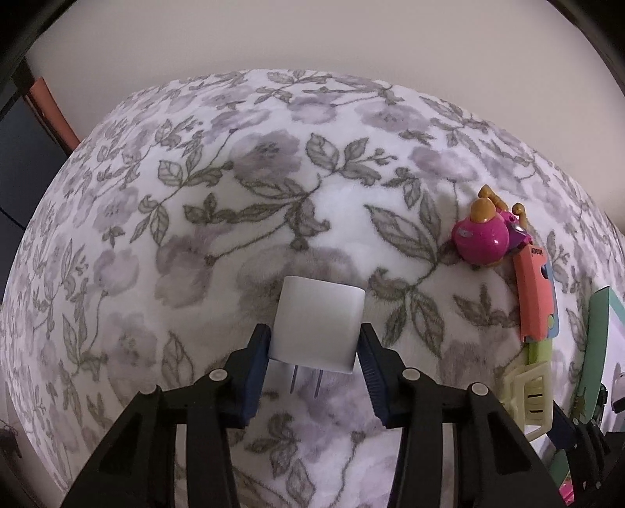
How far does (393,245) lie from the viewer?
0.492 ft

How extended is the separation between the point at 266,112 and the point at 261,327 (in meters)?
0.221

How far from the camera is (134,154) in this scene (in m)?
0.215

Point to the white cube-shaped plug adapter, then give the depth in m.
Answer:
(318, 326), 0.108 m

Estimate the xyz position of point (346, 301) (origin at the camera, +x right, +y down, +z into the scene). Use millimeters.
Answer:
(16, 15, 111)

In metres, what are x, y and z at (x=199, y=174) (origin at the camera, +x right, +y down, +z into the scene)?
(-0.100, -0.084, 0.185)

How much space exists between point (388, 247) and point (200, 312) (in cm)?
12.8

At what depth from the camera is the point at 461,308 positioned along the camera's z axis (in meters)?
0.131

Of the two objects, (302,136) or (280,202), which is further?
(302,136)

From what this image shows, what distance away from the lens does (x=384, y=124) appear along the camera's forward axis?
0.197m

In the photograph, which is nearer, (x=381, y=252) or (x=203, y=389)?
(x=203, y=389)

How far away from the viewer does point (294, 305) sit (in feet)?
0.370

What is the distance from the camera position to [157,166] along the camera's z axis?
19.8 centimetres

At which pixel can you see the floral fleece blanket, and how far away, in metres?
(234, 164), 0.186 metres

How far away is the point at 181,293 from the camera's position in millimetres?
145

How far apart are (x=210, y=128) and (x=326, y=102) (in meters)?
0.130

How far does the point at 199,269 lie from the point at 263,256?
0.151 feet

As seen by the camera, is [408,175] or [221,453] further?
[408,175]

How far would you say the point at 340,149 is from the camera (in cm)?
18.4
